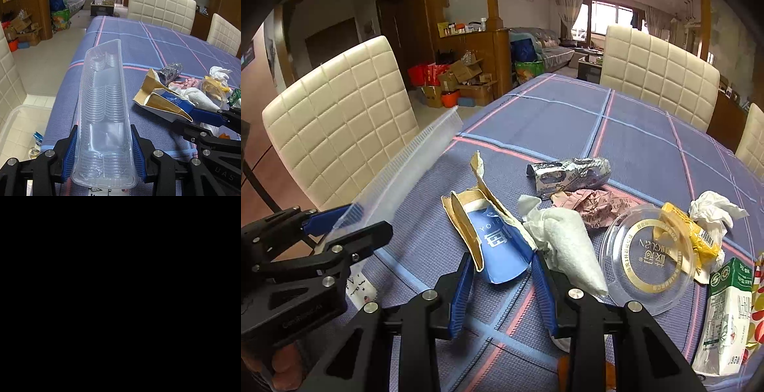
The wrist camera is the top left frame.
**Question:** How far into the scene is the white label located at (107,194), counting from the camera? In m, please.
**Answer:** Roughly 0.105 meters

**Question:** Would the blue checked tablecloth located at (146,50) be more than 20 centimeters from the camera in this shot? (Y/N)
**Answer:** Y

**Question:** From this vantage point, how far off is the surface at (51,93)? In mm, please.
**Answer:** Roughly 1126 millimeters

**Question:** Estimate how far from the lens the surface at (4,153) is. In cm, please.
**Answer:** Roughly 32.0 centimeters

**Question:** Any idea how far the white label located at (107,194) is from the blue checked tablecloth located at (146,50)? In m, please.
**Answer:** Roughly 0.302 meters

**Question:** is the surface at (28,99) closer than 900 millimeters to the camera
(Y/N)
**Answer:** Y

